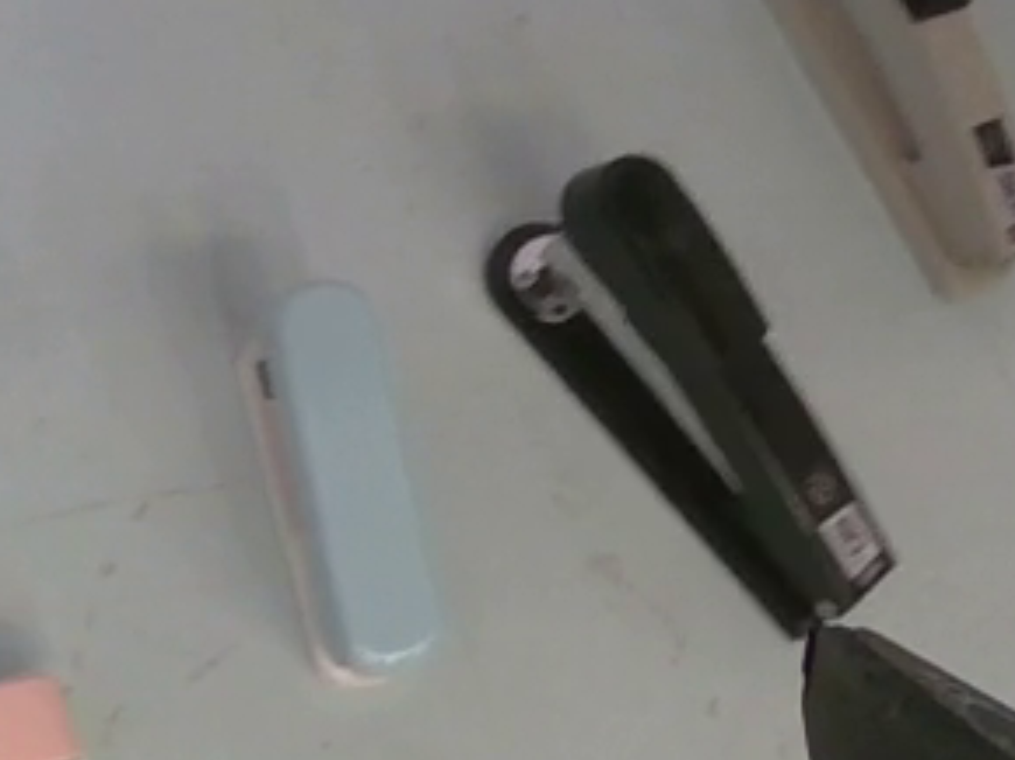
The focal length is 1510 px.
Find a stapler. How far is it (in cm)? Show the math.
Position in the image: (617, 288)
Endpoints: (560, 210), (863, 590)
Size in the image = sqrt((863 - 560)^2 + (590 - 210)^2) = 486 px
True size: about 13.8 cm
Distance = focal length * true size / size in the image = 1510 * 13.8 / 486 = 42.9 cm
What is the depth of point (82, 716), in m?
0.40
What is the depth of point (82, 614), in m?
0.41
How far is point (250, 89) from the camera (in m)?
0.47
